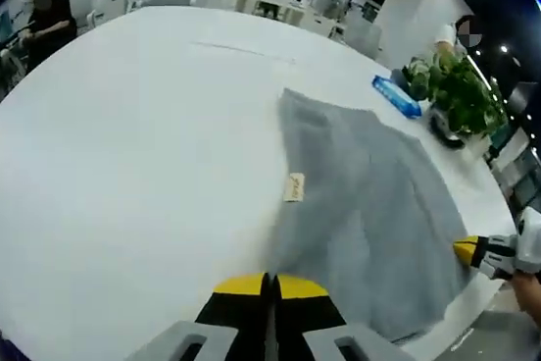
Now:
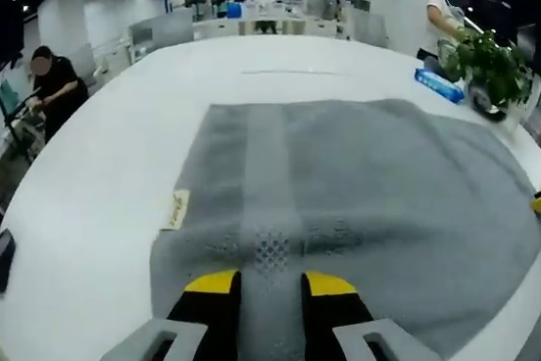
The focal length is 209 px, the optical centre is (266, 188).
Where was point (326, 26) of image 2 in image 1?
[323, 23]
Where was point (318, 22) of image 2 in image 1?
[316, 16]
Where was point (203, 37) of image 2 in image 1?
[200, 4]
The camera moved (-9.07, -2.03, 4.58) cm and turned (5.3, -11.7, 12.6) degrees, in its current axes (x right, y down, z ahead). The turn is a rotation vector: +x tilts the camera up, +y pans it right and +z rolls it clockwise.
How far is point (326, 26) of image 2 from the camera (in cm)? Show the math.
Match in image 1: (323, 23)
Lens distortion: too large to triangulate
Depth by eye ≈ 204.7 cm
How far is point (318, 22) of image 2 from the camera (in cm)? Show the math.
Match in image 1: (316, 16)
Lens distortion: too large to triangulate
Depth by eye ≈ 203.0 cm
